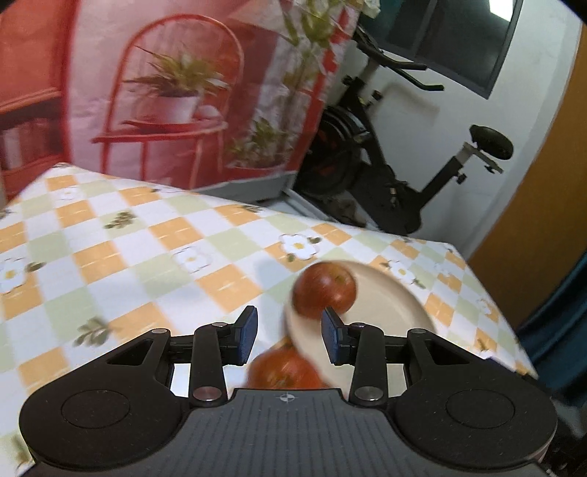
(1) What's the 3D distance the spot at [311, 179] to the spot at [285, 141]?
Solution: 34.0 cm.
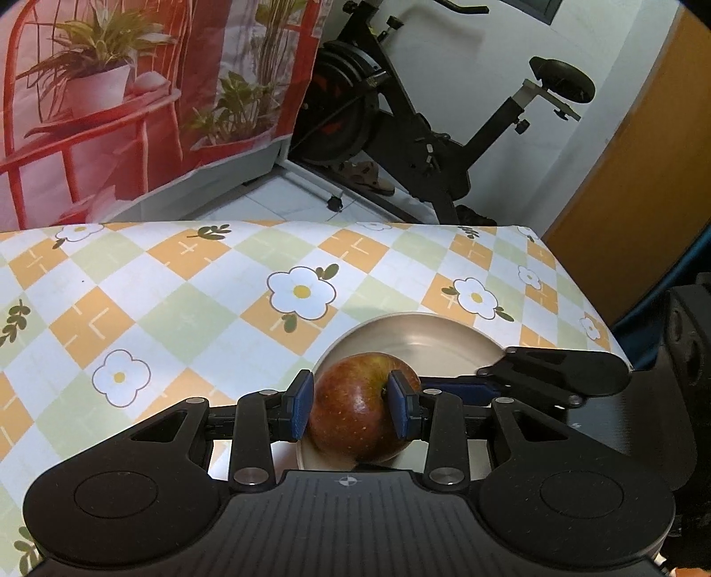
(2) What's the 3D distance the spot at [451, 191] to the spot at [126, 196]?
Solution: 98.7 cm.
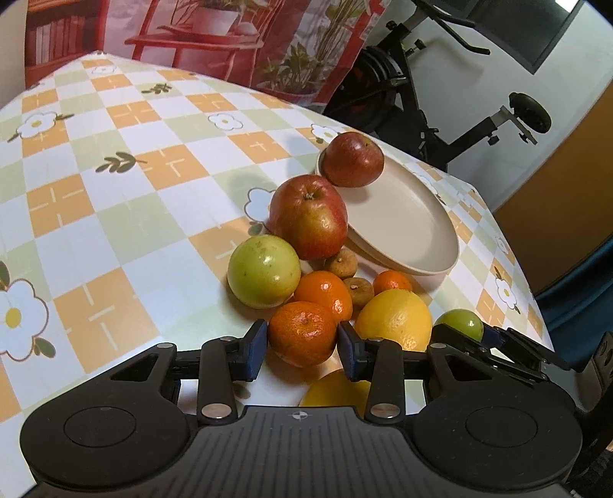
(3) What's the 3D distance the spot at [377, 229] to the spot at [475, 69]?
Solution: 136.5 cm.
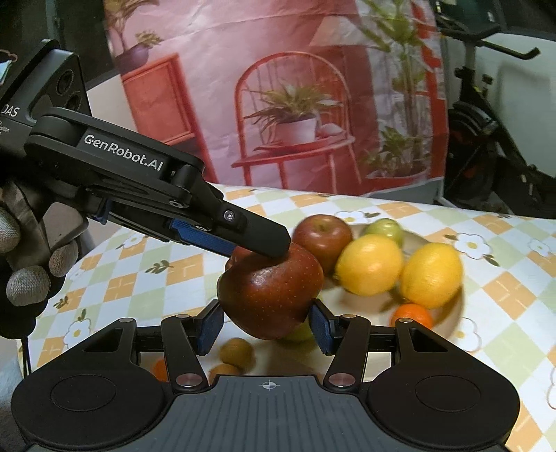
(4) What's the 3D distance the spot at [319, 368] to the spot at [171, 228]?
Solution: 15.5 cm.
